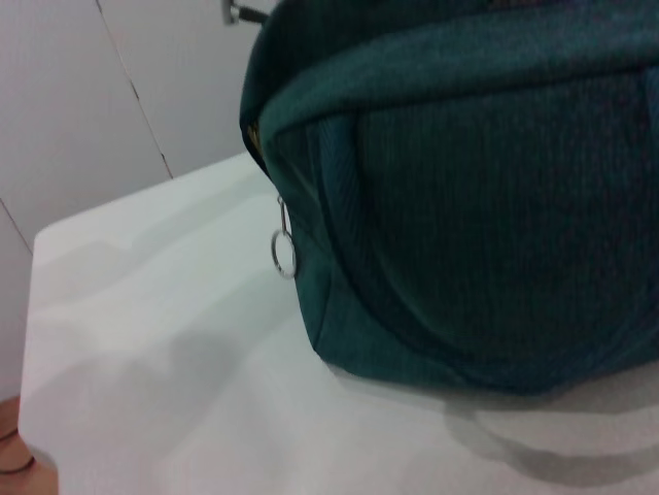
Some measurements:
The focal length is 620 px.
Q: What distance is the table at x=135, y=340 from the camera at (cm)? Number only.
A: 45.1
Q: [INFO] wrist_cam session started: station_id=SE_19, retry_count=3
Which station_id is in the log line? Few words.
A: Station SE_19
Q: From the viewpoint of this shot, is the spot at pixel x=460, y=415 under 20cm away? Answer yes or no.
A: No.
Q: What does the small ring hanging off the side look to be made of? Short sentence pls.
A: It looks like it's made of silvery metal.
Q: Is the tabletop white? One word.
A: Yes
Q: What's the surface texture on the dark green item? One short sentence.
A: It has a fine woven texture.
